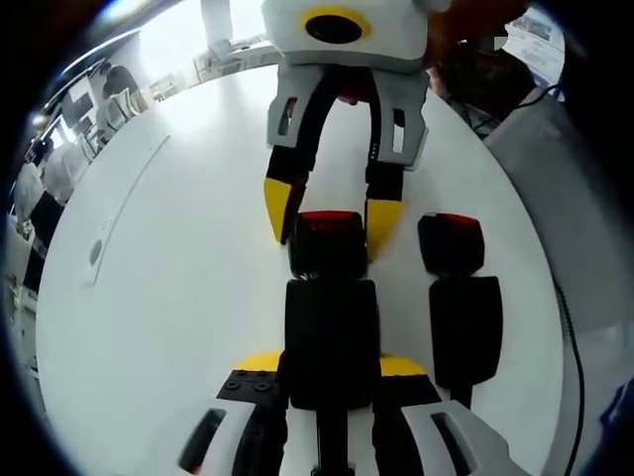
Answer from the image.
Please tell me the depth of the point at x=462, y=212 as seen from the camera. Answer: Somewhere near 17.6 centimeters.
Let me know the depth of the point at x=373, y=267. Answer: The depth is 15.1 centimeters.
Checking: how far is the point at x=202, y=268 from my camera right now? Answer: Somewhere near 15.0 centimeters.
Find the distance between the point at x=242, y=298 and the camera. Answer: The depth is 14.0 centimeters.
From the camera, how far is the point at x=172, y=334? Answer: Its depth is about 12.5 centimeters.
